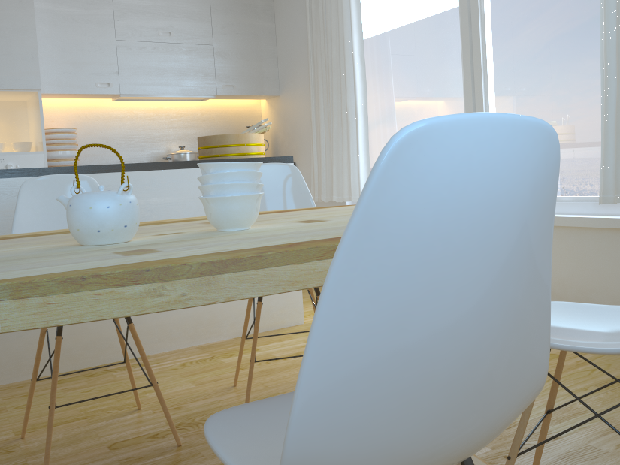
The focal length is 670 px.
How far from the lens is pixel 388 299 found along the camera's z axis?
0.71 meters

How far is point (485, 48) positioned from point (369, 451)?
3492 mm

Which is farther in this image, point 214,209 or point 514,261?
point 214,209

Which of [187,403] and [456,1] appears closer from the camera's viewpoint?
[187,403]

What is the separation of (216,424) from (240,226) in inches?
23.1

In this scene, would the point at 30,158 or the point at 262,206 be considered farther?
the point at 30,158

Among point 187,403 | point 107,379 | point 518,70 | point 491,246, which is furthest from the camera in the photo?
point 518,70

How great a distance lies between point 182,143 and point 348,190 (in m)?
1.77

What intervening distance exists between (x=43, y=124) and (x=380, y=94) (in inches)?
94.8

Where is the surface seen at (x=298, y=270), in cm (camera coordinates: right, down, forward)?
(-2, 6, 108)

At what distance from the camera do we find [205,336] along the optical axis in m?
3.49

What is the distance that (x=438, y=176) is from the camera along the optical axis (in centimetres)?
68

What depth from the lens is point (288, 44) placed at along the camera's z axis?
567 cm

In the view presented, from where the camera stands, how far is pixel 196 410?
249 centimetres

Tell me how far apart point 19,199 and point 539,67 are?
8.77 feet

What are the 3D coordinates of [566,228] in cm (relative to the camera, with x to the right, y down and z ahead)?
(133, -2, 340)

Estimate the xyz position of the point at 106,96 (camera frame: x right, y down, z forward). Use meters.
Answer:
(-1.60, -1.07, 5.26)

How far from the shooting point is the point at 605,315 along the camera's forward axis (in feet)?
5.21

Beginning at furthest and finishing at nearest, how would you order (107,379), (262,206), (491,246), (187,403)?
(107,379)
(262,206)
(187,403)
(491,246)

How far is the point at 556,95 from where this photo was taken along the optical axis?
347cm

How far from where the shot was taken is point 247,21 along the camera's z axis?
18.7ft

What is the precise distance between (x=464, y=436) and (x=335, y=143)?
423 centimetres

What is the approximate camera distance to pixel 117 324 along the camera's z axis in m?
2.40
